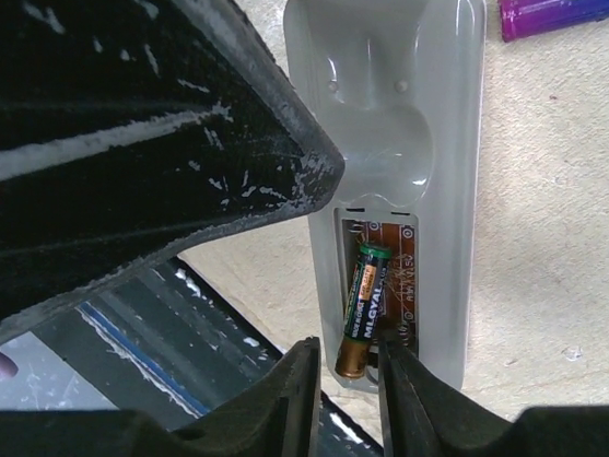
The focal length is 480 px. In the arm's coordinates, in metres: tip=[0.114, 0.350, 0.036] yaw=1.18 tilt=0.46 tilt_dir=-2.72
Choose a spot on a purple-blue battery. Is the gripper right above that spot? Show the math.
Purple-blue battery: pixel (539, 10)
Going straight down, the gripper lands at: (350, 338)
Offset right in the image ≈ 0.040 m
Offset up in the image ≈ 0.092 m
Image right, in the arm's axes = (cos(yaw), sin(yaw)) = (cos(1.18), sin(1.18)) = (0.381, 0.925)
Image up, in the arm's axes = (-sin(yaw), cos(yaw)) = (-0.925, 0.381)
Move = offset right * image right + offset up * image up = 0.040 * (0.381, 0.925) + 0.092 * (-0.925, 0.381) = (-0.070, 0.072) m
Goal = tip + move = (0.114, 0.350) + (-0.070, 0.072) = (0.044, 0.422) m
Distance to move = sqrt((-0.070)^2 + 0.072^2) = 0.100 m
Lined up (within 0.02 m)? 0.100 >= 0.02, so no
